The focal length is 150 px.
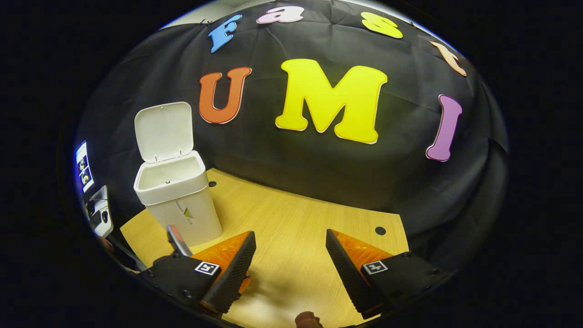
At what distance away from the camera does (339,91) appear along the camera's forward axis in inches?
15.05

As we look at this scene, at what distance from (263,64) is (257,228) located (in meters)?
0.68

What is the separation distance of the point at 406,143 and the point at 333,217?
1.388 feet

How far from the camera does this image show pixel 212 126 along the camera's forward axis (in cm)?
59.8

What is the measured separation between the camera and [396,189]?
1.557 feet

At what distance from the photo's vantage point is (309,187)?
60.5 cm

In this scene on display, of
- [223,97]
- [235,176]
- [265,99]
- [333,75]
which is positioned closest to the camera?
[333,75]

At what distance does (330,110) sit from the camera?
0.42m

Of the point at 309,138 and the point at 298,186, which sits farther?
the point at 298,186

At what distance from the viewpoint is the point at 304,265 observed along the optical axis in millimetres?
333

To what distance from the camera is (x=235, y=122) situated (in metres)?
0.55

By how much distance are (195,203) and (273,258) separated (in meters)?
0.28

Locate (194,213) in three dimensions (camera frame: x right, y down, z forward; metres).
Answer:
(-0.248, 0.130, 0.291)

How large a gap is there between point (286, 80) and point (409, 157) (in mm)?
531

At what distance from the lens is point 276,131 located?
515 mm

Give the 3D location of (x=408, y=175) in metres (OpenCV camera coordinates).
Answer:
(0.441, 0.031, 0.426)

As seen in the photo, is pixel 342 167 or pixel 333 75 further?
pixel 342 167

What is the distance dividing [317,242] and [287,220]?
0.14m

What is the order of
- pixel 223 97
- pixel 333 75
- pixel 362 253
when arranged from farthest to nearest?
pixel 223 97 > pixel 333 75 > pixel 362 253

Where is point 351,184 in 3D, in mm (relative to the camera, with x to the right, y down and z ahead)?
(227, 70, 531)

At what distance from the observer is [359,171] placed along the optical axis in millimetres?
490

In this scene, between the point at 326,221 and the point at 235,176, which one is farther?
the point at 235,176

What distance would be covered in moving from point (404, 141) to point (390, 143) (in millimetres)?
55
